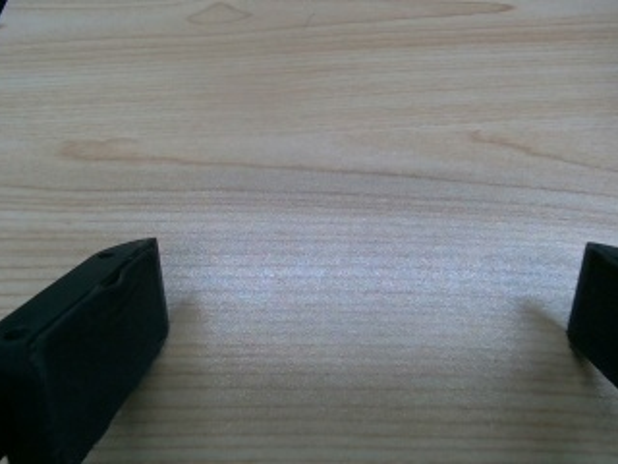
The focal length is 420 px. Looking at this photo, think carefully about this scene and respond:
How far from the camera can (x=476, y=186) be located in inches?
4.31

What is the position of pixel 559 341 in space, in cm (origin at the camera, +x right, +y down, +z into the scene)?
(5.6, 2.4, 9.1)

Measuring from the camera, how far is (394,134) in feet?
0.387

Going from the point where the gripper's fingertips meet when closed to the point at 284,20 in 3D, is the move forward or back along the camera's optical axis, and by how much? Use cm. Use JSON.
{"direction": "forward", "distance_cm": 2.7}

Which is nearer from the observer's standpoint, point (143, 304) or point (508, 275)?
point (143, 304)

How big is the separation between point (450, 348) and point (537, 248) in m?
0.035

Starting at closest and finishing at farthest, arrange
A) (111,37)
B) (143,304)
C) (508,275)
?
(143,304) < (508,275) < (111,37)

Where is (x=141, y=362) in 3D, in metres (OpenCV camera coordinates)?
(-0.030, 0.024, 0.076)

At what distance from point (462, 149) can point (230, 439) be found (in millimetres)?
92

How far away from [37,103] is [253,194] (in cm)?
7.5

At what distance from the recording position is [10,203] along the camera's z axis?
11.3cm

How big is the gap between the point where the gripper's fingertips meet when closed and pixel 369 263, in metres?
0.012

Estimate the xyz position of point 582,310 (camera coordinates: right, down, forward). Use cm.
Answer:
(5.4, 1.5, 8.0)

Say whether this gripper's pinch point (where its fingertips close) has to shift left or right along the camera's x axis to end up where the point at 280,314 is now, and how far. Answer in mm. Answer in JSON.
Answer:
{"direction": "left", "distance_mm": 20}

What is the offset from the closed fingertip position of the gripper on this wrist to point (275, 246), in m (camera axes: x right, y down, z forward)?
(-0.022, -0.004, -0.009)

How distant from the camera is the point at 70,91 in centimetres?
13.0

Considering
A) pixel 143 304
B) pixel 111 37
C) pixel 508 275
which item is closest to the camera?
pixel 143 304

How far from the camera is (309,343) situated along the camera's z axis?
0.093 m

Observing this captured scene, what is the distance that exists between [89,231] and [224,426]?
0.060 metres

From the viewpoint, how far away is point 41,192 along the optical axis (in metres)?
0.114

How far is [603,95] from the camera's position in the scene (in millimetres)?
122

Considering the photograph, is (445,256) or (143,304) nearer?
(143,304)

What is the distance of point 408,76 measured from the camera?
128 millimetres

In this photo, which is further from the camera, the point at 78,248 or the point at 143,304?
the point at 78,248

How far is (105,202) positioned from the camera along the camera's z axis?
112 mm

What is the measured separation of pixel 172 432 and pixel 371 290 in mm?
52

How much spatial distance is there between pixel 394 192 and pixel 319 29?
0.216 ft
